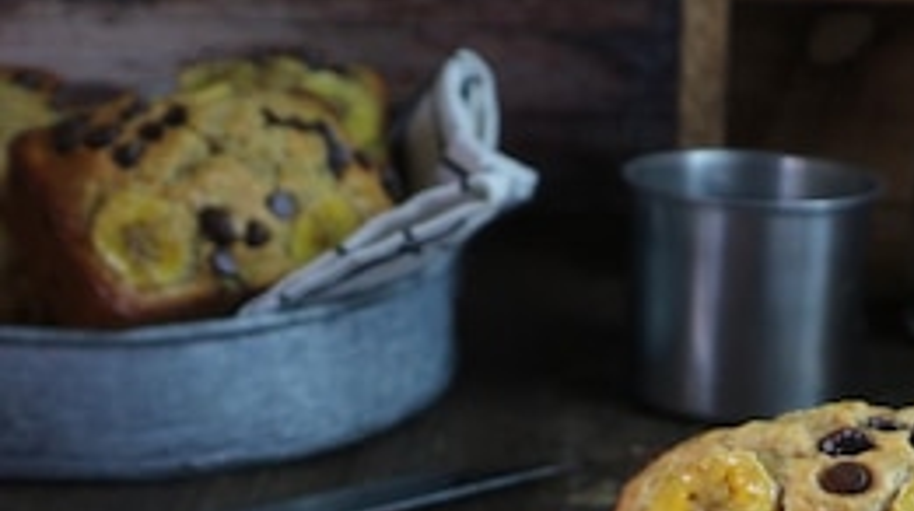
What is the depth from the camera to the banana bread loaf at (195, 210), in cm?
111.5
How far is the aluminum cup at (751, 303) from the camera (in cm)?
118.8
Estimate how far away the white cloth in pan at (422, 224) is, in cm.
112.0
